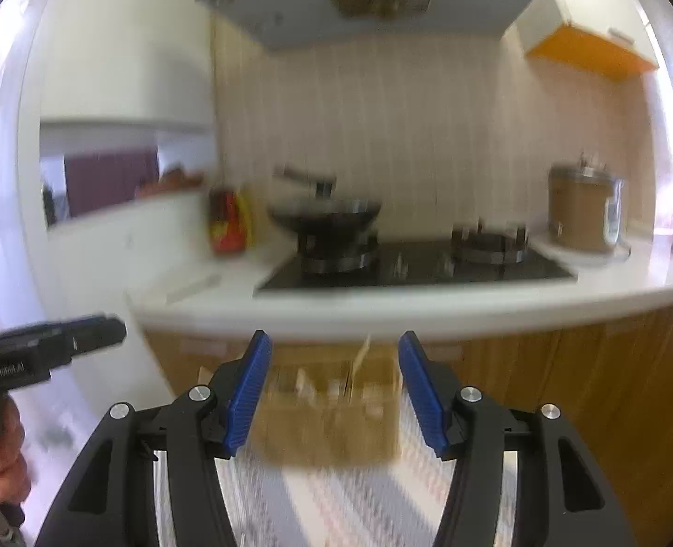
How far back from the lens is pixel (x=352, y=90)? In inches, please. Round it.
34 inches from the camera.
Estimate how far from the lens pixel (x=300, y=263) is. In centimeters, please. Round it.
It's about 77 centimeters away.
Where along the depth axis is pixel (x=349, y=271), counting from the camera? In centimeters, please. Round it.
I'd estimate 68 centimeters.
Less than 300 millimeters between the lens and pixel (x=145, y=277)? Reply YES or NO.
NO
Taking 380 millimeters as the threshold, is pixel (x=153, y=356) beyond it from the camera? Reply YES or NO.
YES
